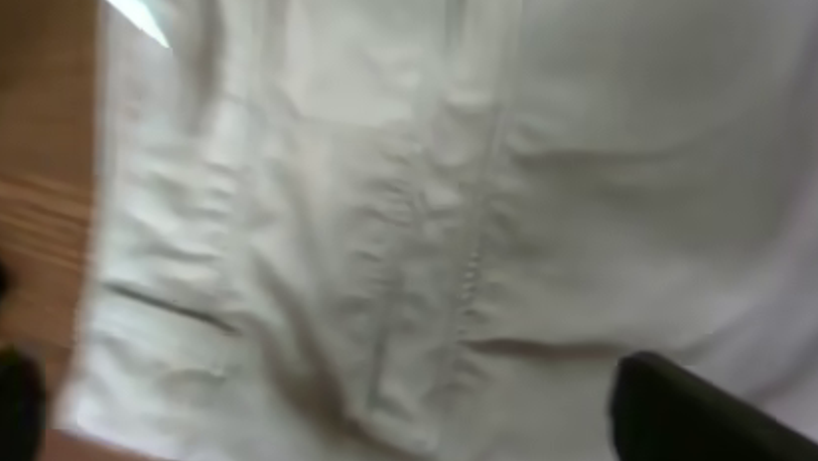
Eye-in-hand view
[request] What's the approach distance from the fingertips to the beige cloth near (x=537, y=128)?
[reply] about 4.3 inches
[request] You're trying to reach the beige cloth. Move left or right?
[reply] right
